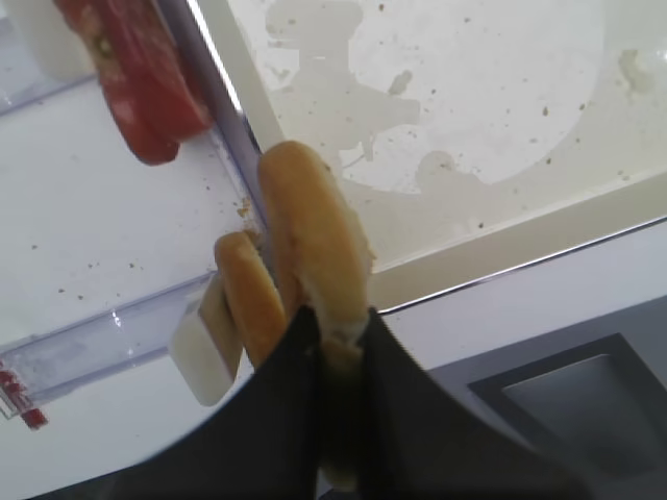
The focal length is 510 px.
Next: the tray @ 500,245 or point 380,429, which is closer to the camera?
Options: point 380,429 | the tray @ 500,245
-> point 380,429
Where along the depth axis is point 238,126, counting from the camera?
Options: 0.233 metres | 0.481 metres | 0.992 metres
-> 0.233 metres
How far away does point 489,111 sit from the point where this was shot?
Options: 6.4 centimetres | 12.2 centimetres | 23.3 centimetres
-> 23.3 centimetres
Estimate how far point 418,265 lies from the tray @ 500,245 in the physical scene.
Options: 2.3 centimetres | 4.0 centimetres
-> 4.0 centimetres
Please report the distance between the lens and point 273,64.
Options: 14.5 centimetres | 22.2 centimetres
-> 22.2 centimetres
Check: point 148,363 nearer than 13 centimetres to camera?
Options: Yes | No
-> No
